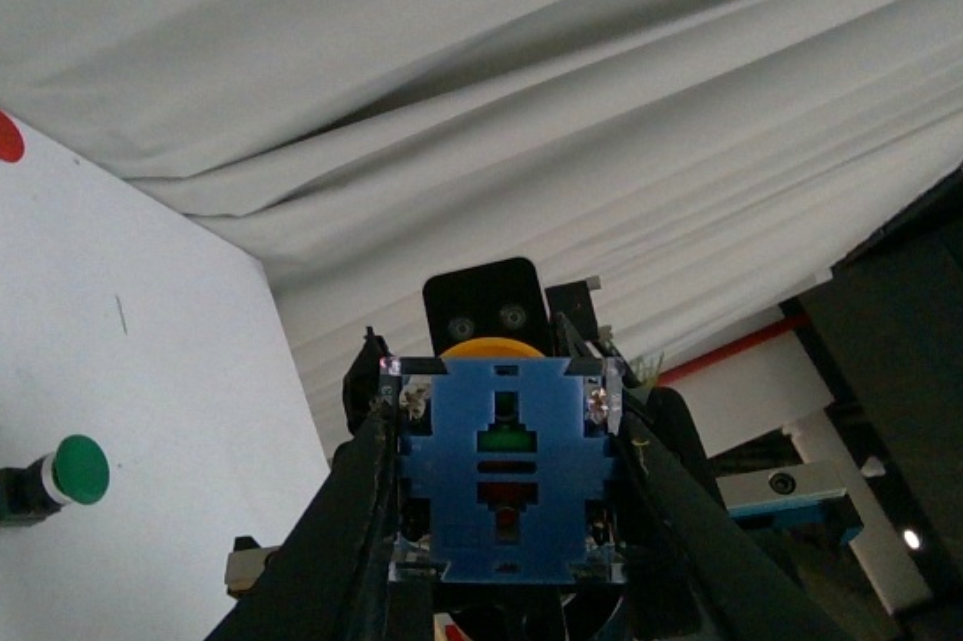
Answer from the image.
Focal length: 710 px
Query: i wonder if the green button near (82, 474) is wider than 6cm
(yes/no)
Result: No
